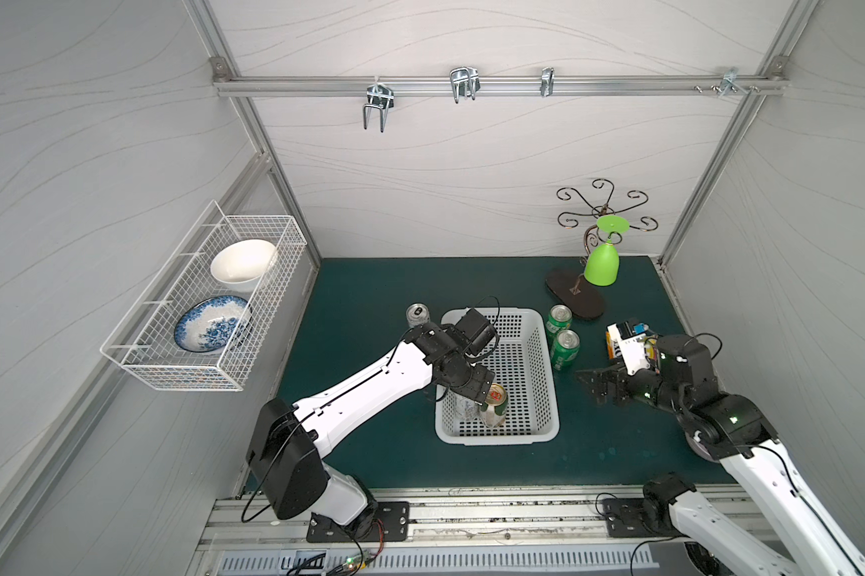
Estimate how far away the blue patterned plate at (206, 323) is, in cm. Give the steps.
Physical size ≈ 10.4 cm
Edges: (192, 351), (220, 295)
Apparent size = √((220 − 192)² + (351 − 295)²) = 63 px
Focal length ≈ 370 px
Depth = focal length × physical size / apparent size = 370 × 10.4 / 63 = 61.1 cm
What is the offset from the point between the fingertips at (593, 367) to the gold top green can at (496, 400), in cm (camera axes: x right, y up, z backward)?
-19.0, -8.8, -7.2
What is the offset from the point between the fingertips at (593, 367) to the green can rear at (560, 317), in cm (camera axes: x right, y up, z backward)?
-1.4, 8.4, -23.1
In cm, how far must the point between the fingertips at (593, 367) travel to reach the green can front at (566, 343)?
18.3
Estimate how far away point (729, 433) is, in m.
0.472
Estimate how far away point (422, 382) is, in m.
0.536
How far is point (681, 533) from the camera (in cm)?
63.2
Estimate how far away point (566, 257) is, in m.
1.231
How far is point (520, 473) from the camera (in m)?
0.795
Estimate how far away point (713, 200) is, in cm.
105.0
